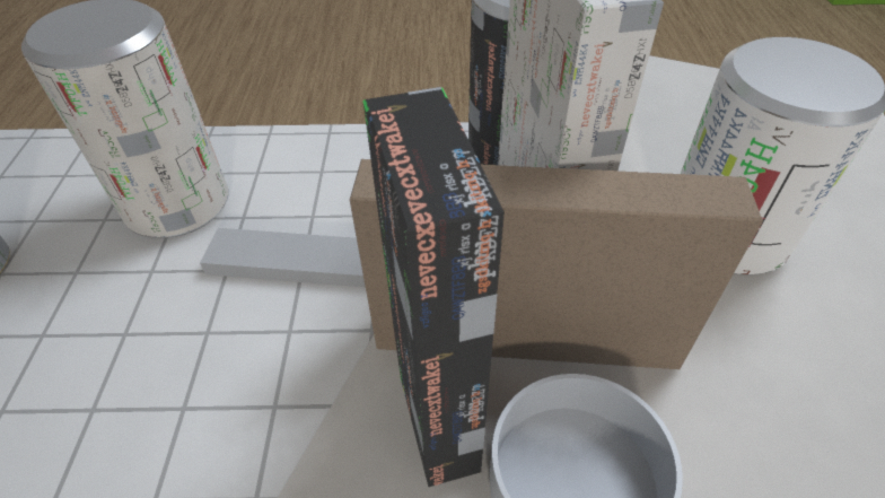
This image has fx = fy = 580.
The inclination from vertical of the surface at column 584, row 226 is 0°.
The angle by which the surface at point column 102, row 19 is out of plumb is 90°.
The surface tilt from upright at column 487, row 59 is 0°.
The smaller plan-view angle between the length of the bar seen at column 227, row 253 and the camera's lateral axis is 6°.
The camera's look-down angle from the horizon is 47°.
